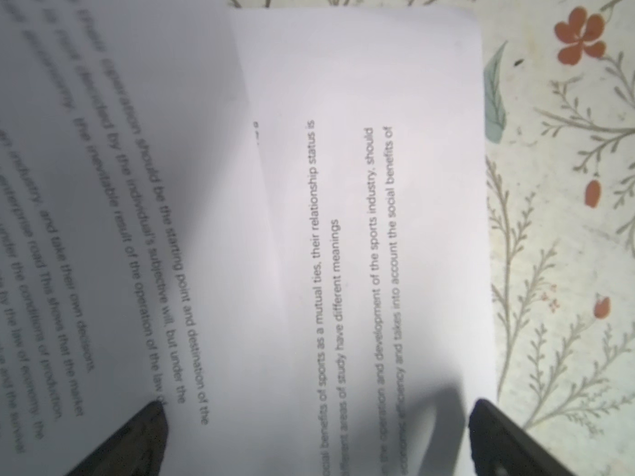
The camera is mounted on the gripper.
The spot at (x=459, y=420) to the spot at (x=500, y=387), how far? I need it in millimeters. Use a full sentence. A string stretched from the spot at (x=459, y=420) to the spot at (x=500, y=387) would measure 17 millimeters.
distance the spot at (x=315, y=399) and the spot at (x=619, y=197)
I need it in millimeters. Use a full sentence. The spot at (x=315, y=399) and the spot at (x=619, y=197) are 122 millimeters apart.
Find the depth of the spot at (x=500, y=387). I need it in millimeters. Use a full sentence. The distance from the camera to the spot at (x=500, y=387) comes out to 101 millimeters.
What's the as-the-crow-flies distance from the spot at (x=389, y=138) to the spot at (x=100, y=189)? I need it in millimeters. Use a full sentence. Between the spot at (x=389, y=138) and the spot at (x=100, y=189), the distance is 95 millimeters.
